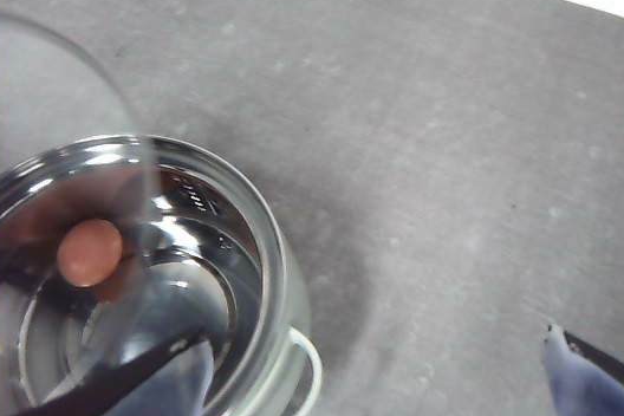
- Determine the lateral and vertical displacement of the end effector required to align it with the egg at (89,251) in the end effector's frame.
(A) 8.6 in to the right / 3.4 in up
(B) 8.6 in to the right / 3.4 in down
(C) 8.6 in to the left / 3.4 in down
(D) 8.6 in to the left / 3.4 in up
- C
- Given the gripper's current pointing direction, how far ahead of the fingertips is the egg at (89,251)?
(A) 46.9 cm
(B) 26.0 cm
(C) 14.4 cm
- B
